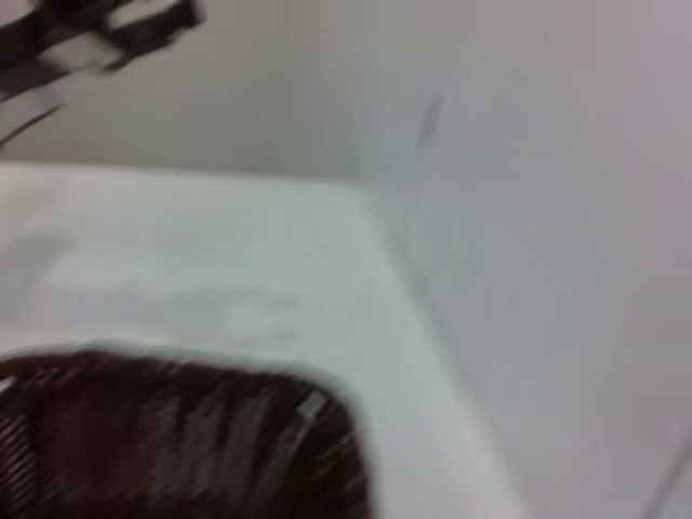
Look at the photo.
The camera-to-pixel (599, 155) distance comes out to 0.393 m.
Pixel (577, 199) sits 0.414 m from the camera.
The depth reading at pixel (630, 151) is 0.365 m.
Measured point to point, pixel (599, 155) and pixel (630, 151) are 0.028 m apart.
